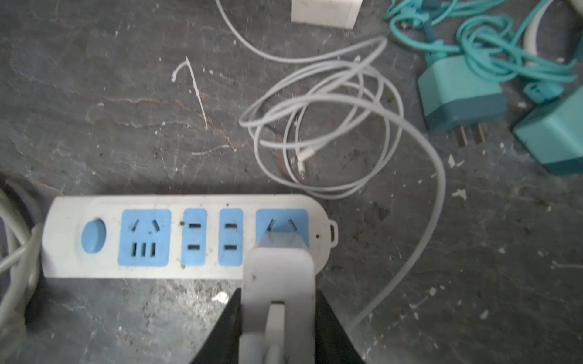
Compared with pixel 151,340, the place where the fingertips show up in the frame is higher.
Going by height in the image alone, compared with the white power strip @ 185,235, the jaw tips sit lower.
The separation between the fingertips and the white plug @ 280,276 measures 2.6 centimetres.
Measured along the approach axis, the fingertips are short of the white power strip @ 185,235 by 4.0 centimetres.
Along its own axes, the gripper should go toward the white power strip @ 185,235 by 5.7 centimetres left and 0.1 centimetres up.
